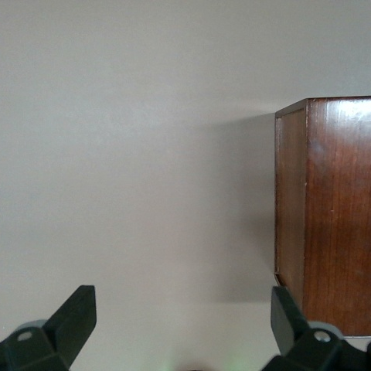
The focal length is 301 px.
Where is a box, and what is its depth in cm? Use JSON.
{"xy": [370, 216], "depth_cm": 40.5}
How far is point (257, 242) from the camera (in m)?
0.636
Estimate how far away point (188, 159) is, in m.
0.616
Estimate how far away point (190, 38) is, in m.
0.580
